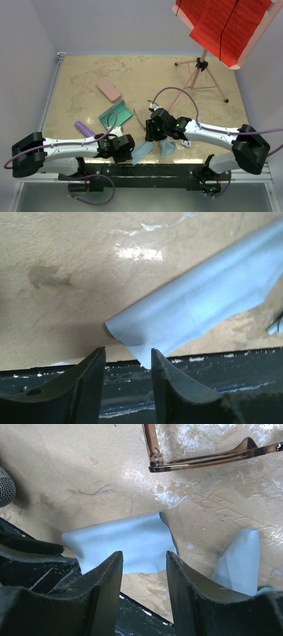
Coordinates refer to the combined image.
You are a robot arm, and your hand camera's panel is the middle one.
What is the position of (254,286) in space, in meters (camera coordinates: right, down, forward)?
(0.091, -0.026, 0.160)

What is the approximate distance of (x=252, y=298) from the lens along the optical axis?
6.51 inches

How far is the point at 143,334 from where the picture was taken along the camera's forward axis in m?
0.154

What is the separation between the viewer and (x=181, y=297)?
0.145 meters

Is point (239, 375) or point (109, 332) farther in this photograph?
point (239, 375)

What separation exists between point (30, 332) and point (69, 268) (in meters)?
0.049

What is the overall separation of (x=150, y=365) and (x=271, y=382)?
21.7 centimetres

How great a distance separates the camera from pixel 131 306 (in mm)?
136

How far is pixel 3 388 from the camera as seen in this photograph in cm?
13.6

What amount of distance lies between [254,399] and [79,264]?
10.2 centimetres

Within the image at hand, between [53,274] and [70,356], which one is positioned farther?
[70,356]

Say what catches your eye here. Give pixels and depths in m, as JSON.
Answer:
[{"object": "light blue cloth", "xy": [212, 297], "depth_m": 0.154}]

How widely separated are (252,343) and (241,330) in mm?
35

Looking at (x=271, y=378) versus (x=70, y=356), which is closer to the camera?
(x=70, y=356)

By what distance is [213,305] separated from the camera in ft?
0.523

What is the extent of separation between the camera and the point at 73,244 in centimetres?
10.2

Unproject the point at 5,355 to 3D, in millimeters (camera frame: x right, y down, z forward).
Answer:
(-88, 24, 125)

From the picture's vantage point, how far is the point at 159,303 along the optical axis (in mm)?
142
